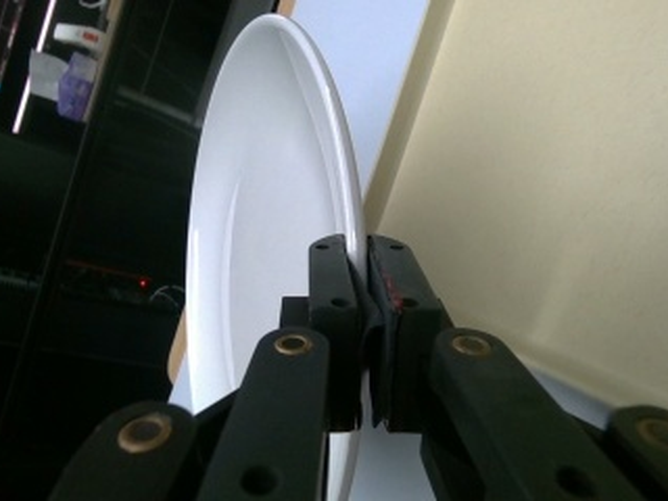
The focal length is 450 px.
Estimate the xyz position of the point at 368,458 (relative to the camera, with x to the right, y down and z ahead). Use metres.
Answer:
(0.018, 0.111, 0.241)

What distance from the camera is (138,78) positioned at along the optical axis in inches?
55.70

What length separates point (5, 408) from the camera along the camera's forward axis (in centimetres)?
108.5

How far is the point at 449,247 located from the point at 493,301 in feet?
0.12

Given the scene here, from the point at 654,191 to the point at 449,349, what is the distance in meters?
0.14

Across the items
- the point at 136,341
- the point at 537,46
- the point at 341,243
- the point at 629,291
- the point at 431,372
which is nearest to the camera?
the point at 431,372

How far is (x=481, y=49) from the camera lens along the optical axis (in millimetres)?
243

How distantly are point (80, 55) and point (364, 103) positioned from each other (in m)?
1.03

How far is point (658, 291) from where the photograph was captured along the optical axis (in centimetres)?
15.6

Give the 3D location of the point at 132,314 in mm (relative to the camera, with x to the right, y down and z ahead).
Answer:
(-619, 196, 1350)

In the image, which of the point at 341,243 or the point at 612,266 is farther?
the point at 612,266

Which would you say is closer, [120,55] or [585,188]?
[585,188]

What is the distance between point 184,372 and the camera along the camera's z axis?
470 mm

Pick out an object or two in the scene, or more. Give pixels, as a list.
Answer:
- plate (272, 197)

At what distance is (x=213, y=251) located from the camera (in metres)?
0.26

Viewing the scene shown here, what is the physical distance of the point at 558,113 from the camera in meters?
0.20

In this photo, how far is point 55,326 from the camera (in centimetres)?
116.3

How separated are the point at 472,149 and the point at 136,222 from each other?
1.52m
